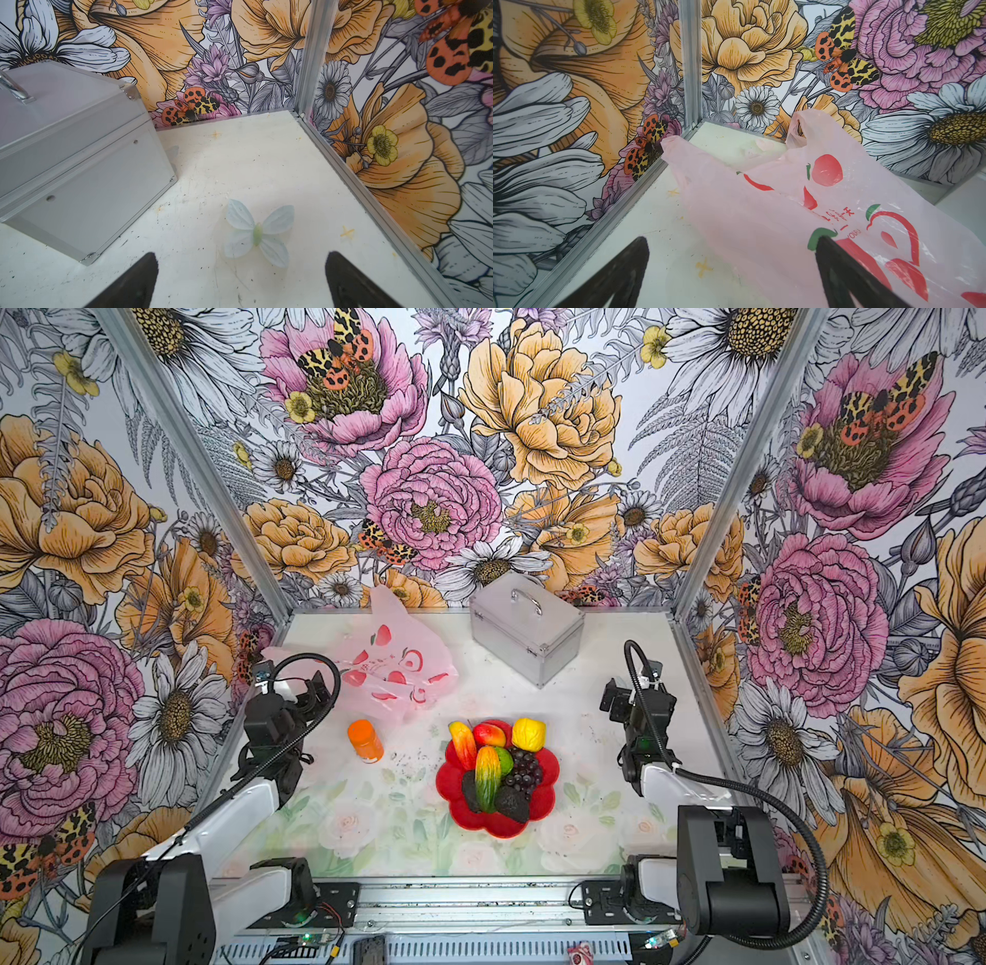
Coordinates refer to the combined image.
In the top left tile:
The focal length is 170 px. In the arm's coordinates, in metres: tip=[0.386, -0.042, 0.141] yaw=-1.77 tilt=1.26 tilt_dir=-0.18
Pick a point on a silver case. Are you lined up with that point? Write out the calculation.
Silver case: at (75, 165)
Going straight down, the gripper lands at: (246, 307)
Offset right in the image ≈ -0.168 m
Offset up in the image ≈ 0.095 m
Image right, in the arm's axes = (cos(yaw), sin(yaw)) = (cos(-1.77), sin(-1.77)) = (-0.198, -0.980)
Image up, in the arm's axes = (-sin(yaw), cos(yaw)) = (0.980, -0.198)
Move = offset right × image right + offset up × image up = -0.168 × (-0.198, -0.980) + 0.095 × (0.980, -0.198) = (0.126, 0.146) m
New position = tip + move = (0.386, -0.042) + (0.126, 0.146) = (0.512, 0.104) m
Length of the move = √(0.126² + 0.146²) = 0.193 m
Lined up (within 0.02 m)? 0.193 ≥ 0.02, so no
